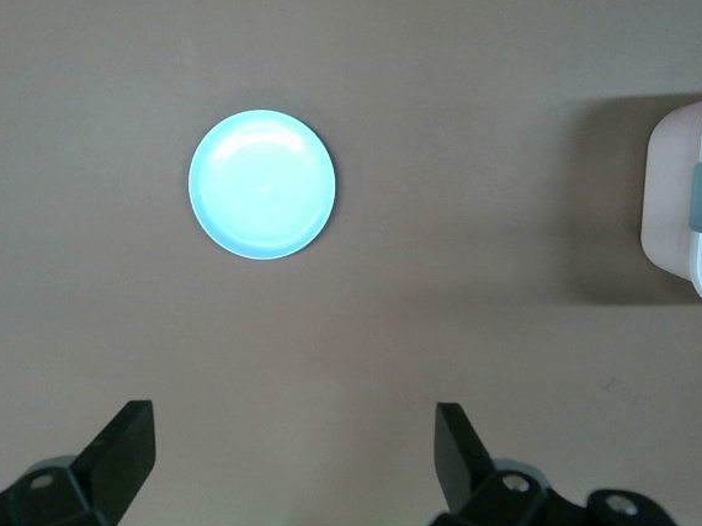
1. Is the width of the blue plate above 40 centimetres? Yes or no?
no
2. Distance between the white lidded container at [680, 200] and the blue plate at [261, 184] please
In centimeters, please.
About 46.4 centimetres apart.
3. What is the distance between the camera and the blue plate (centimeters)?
60.7 centimetres, roughly.
